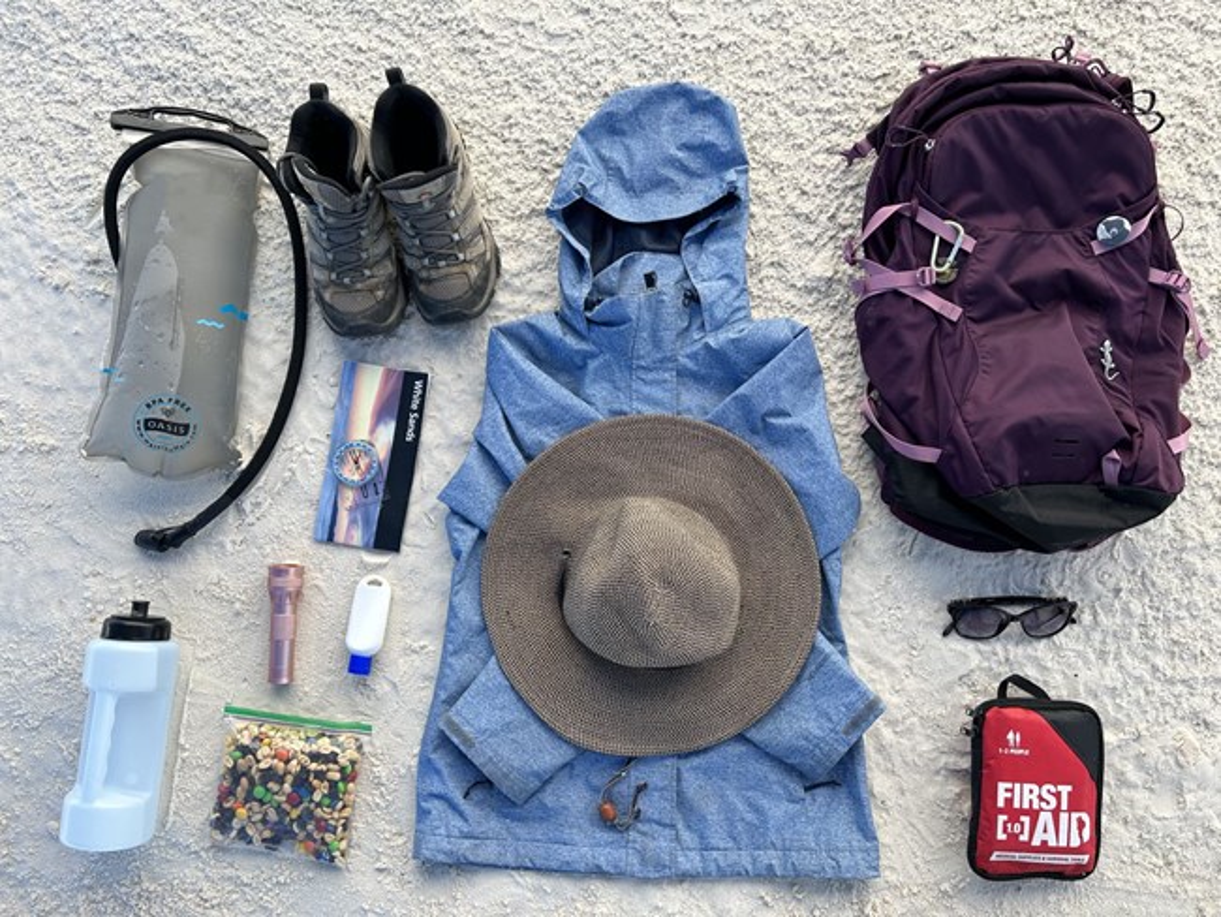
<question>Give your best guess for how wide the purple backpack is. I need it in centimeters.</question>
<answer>36</answer>
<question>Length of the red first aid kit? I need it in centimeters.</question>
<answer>21</answer>
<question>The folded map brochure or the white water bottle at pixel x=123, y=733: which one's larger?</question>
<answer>white water bottle</answer>
